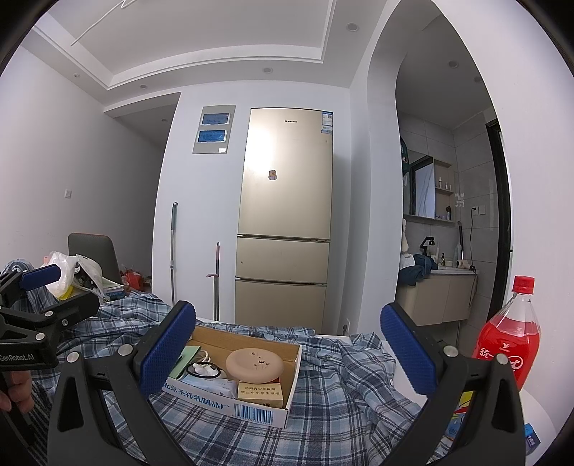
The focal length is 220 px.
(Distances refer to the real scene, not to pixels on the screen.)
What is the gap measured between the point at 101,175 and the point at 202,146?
66.15 inches

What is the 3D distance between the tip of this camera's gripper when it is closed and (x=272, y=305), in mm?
1160

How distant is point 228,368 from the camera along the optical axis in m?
0.255

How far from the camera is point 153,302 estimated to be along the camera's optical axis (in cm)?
51.7

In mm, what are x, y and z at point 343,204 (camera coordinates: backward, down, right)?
(-1752, -285, 471)

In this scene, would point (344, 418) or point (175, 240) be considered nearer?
point (344, 418)

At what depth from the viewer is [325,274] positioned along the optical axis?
1.230 meters

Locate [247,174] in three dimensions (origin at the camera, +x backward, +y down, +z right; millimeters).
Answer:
(-1231, -380, -224)

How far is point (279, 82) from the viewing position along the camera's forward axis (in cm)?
173.7

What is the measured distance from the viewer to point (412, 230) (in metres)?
1.723

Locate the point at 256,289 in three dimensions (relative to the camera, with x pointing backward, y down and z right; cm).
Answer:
(-123.5, 28.5, -17.2)

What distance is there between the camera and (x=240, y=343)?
39.4 centimetres

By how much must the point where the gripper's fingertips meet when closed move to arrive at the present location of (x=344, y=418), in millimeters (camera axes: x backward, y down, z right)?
(-87, 206, 77)

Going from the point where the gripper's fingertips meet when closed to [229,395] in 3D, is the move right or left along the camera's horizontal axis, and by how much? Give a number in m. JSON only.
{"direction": "left", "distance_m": 0.076}

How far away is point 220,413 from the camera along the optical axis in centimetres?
21.1

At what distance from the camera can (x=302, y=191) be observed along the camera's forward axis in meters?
1.228

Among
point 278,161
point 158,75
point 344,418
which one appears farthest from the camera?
point 158,75

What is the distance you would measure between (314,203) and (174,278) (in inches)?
54.25

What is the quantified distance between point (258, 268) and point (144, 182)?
2938mm

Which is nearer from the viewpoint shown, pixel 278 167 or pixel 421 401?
pixel 421 401

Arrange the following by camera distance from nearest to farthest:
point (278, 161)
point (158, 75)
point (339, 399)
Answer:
point (339, 399) < point (278, 161) < point (158, 75)

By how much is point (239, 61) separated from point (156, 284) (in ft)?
7.095

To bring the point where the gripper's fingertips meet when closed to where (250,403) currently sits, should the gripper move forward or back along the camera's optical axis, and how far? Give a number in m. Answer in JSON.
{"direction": "forward", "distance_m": 0.075}

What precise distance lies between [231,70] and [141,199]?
7.992ft

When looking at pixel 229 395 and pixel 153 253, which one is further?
pixel 153 253

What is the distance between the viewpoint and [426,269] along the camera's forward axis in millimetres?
1237

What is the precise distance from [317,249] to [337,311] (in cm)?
80.4
